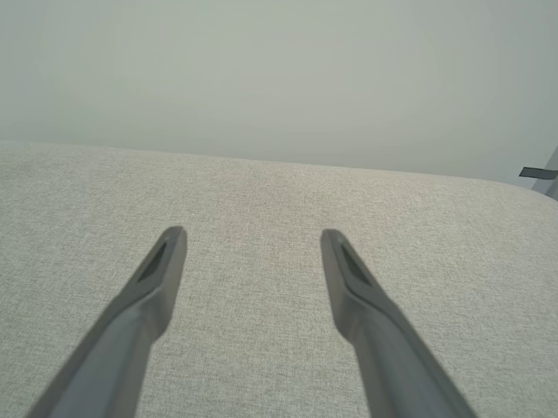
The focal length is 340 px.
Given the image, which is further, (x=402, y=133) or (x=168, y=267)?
(x=402, y=133)

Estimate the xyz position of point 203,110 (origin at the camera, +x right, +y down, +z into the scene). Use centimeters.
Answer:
(-14.4, -18.9, 63.0)

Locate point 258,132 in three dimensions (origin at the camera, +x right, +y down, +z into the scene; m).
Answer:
(-0.040, -0.148, 0.649)

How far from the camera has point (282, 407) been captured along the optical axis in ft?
0.658

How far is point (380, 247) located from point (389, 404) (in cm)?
26.8

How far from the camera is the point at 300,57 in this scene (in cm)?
56.4

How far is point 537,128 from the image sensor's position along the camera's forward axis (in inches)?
23.93

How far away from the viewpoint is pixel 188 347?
22.0 centimetres

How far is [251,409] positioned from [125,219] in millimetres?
207

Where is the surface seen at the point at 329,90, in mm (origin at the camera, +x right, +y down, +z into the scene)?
(85, -204, 593)

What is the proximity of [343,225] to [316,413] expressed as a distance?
18.1 cm

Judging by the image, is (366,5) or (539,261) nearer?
(539,261)

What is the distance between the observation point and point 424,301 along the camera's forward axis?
276 millimetres

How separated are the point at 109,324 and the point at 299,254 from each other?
23.9 cm

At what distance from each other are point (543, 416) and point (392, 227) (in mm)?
178

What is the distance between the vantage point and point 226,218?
0.331 meters

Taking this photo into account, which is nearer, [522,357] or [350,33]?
[522,357]

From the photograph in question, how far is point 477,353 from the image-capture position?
24.6cm

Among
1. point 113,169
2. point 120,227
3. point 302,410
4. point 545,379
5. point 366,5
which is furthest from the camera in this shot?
point 366,5

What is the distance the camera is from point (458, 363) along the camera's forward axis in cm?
23.8

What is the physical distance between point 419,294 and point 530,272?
0.398ft

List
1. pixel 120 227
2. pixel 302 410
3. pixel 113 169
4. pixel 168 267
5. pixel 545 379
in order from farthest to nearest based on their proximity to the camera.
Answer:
pixel 113 169, pixel 120 227, pixel 545 379, pixel 302 410, pixel 168 267

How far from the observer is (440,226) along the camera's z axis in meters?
0.362
